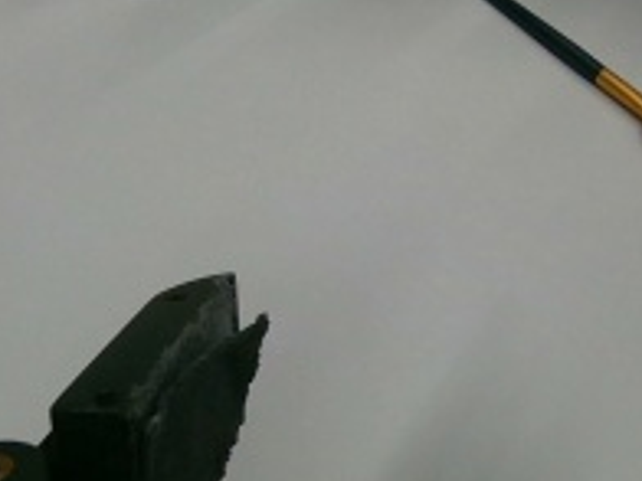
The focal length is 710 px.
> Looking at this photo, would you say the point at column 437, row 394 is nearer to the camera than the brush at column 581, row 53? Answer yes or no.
yes
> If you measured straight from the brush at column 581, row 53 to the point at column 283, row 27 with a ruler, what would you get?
Around 12.6cm, point to point.
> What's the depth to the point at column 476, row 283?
It's about 22.2cm away.
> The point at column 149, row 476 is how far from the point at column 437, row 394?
Roughly 13.6cm in a straight line.
